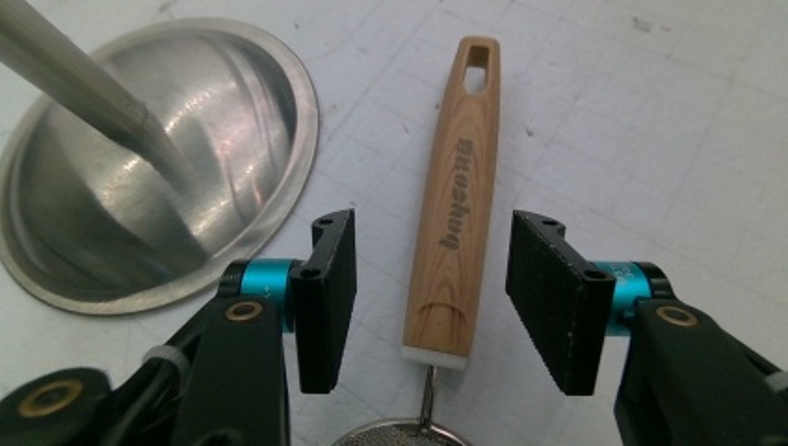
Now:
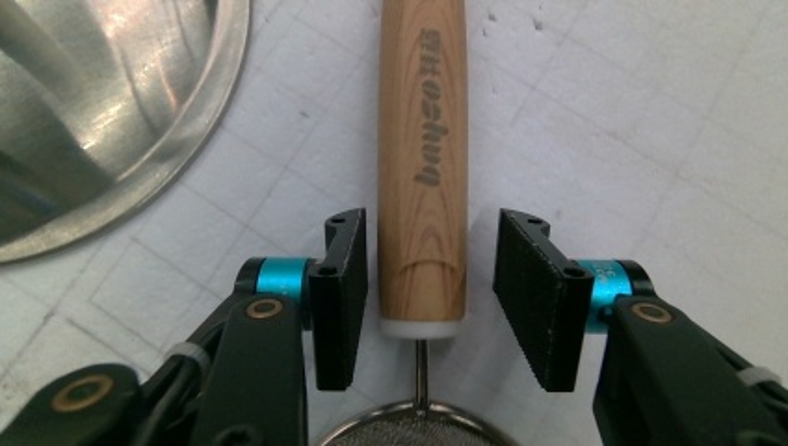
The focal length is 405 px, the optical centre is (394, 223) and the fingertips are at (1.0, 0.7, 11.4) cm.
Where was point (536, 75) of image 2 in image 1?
[529, 169]
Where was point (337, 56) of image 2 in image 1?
[378, 162]
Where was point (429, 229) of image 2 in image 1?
[446, 280]
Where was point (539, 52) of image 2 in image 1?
[531, 152]
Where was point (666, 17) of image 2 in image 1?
[632, 122]
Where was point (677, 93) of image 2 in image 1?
[647, 178]
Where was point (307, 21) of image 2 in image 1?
[357, 138]
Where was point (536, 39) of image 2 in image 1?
[528, 143]
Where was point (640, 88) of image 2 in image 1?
[615, 175]
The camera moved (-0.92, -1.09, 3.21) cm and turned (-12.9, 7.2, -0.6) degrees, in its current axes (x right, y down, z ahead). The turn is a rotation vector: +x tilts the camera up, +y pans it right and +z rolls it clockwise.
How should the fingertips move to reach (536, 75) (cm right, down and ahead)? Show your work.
Same point in image 1: (529, 169)
Lens distortion: small
Corrected for the turn = (529, 169) rotated by (12.9, -7.2, 0.6) degrees = (481, 76)
Parallax in x = 481 − 536 = -55 px
Pixels from centre = 481 − 394 = 87 px
Depth = (focal length × move right − pixels from centre × move ahead) / parallax = (405 × (-0.92) − 87 × 3.21) / (-55) = (-372.6 − 279.27) / (-55) = -651.87 / (-55) = 11.9 cm
Right of the camera = (x − centre x) × depth / focal length = (536 − 394) × 11.9 / 405 = 4.2 cm
Down from the camera = (y − centre y) × depth / focal length = (75 − 223) × 11.9 / 405 = -4.3 cm
Offset = (right, down, depth) − fingertips = (4.2, -4.3, 11.9) − (1.0, 0.7, 11.4) = (3.2, -5.0, 0.5) cm
Is that point where the fingertips would close? no
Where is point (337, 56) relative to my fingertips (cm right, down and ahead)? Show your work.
Same point in image 1: (378, 162)
Lens distortion: small
Corrected for the turn = (378, 162) rotated by (12.9, -7.2, 0.6) degrees = (325, 62)
Parallax in x = 325 − 337 = -12 px
Pixels from centre = 325 − 394 = -69 px
Depth = (focal length × move right − pixels from centre × move ahead) / parallax = (405 × (-0.92) − (-69) × 3.21) / (-12) = (-372.6 − (-221.49)) / (-12) = -151.11 / (-12) = 12.6 cm
Right of the camera = (x − centre x) × depth / focal length = (337 − 394) × 12.6 / 405 = -1.8 cm
Down from the camera = (y − centre y) × depth / focal length = (56 − 223) × 12.6 / 405 = -5.2 cm
Offset = (right, down, depth) − fingertips = (-1.8, -5.2, 12.6) − (1.0, 0.7, 11.4) = (-2.8, -5.9, 1.2) cm
Is that point where the fingertips would close? no
